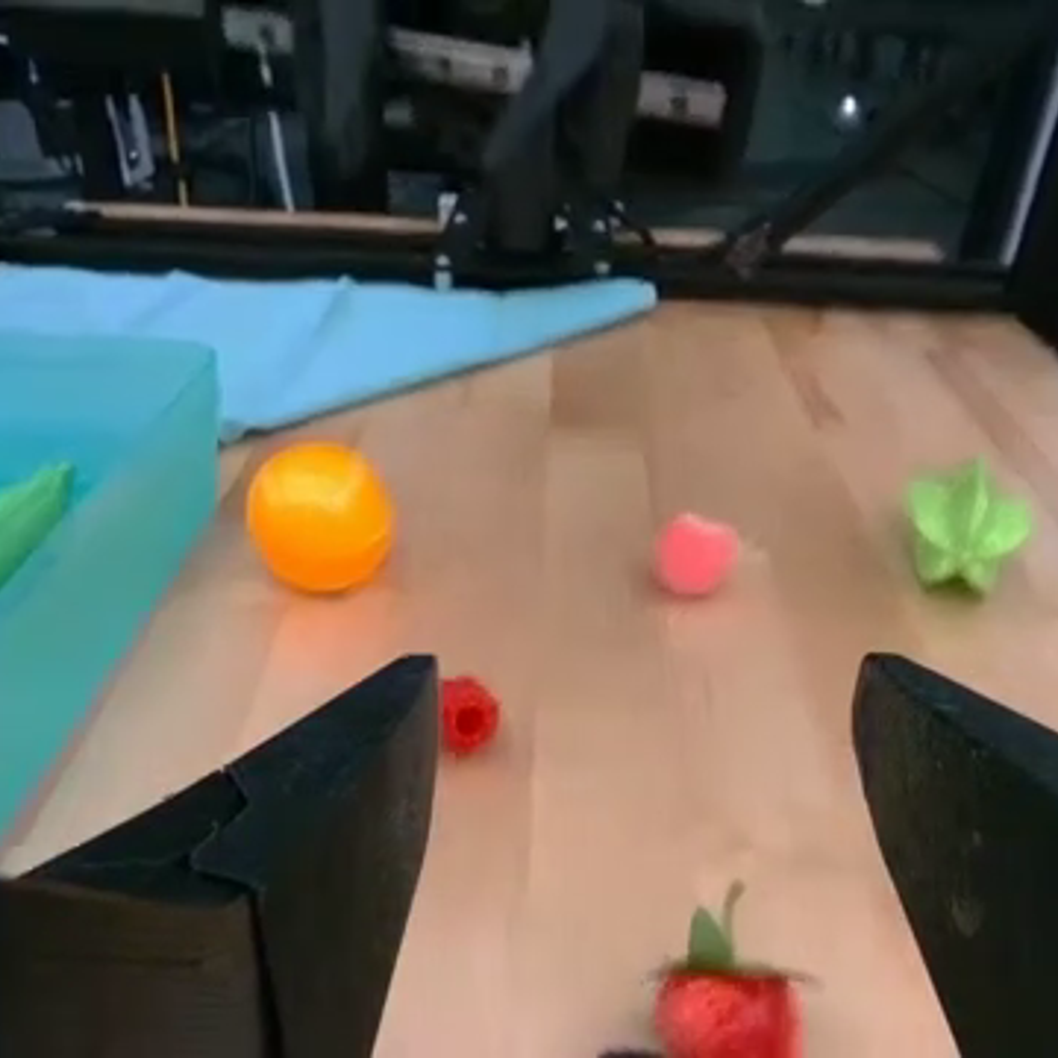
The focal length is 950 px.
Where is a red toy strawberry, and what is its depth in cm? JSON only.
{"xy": [730, 1000], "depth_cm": 20.7}
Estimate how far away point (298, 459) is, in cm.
35.8
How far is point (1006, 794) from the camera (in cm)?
7.4
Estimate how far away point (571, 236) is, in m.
0.67
